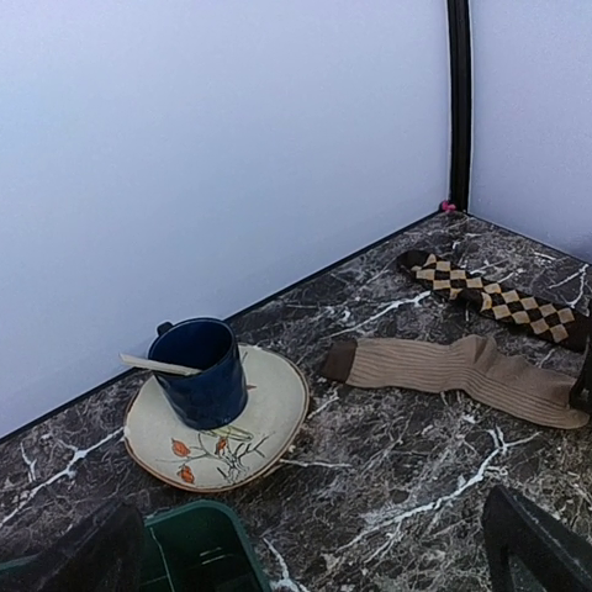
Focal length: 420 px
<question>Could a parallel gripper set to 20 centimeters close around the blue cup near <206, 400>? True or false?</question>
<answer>true</answer>
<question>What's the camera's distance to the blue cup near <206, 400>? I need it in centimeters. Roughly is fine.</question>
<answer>39</answer>
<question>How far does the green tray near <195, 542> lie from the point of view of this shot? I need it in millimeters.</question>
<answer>290</answer>
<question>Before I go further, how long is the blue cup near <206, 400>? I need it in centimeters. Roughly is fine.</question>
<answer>11</answer>
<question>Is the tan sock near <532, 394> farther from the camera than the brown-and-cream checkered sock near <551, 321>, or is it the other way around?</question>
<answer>brown-and-cream checkered sock</answer>
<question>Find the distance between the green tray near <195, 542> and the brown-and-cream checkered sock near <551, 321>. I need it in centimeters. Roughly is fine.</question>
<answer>48</answer>
